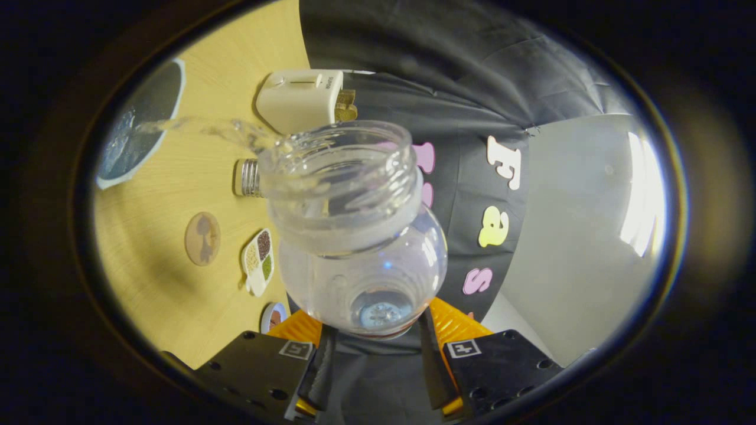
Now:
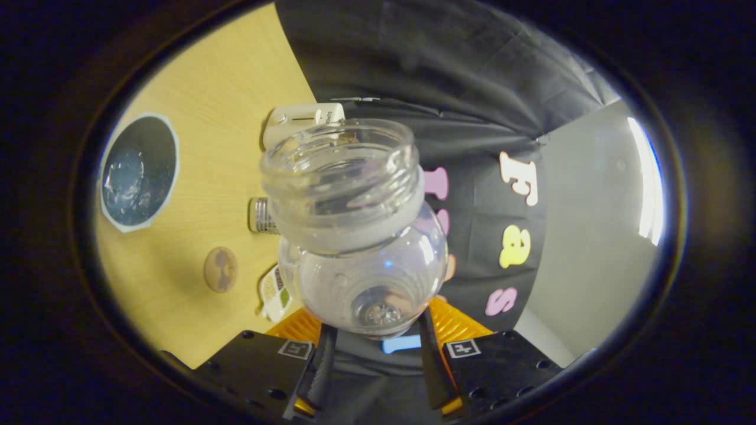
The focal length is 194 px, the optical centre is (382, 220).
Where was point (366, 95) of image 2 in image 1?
[363, 68]
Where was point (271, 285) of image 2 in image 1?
[254, 255]
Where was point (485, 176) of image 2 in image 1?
[472, 156]
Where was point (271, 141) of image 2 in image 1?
[264, 105]
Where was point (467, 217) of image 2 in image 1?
[450, 193]
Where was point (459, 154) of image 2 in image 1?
[448, 132]
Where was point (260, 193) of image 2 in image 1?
[247, 156]
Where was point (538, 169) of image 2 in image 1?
[523, 156]
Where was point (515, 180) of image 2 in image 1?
[500, 164]
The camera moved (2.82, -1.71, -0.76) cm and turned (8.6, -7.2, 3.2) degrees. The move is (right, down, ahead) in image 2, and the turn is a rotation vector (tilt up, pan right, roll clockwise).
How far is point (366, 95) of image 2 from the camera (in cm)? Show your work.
Match in image 1: (363, 68)
Lens distortion: too large to triangulate
Depth ≈ 79.2 cm
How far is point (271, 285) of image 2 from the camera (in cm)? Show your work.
Match in image 1: (254, 255)
Lens distortion: too large to triangulate
Depth ≈ 35.5 cm
